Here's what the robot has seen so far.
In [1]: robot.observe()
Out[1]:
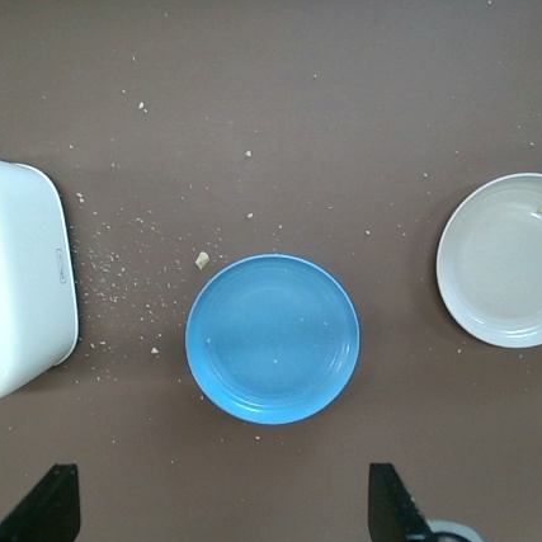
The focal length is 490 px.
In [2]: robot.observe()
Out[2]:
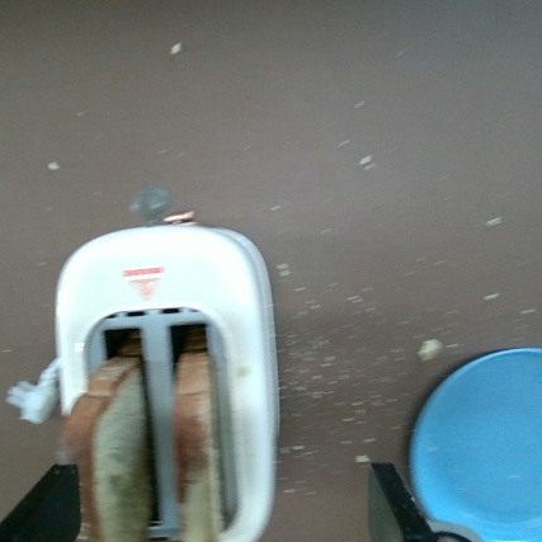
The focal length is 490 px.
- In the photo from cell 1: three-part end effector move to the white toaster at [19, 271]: left: 8.0 in, up: 2.1 in, forward: 10.9 in
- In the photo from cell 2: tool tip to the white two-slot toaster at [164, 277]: 6.2 in
